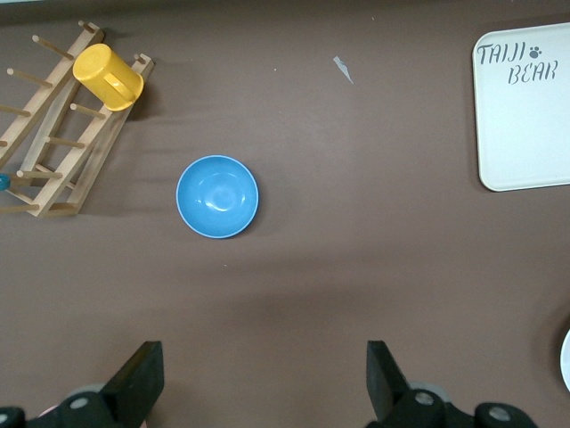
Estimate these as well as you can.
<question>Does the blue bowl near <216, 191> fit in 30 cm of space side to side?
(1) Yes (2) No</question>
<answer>(1) Yes</answer>
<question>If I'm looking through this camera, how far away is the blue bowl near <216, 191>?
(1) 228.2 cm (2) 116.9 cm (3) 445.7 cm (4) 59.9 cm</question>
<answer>(4) 59.9 cm</answer>
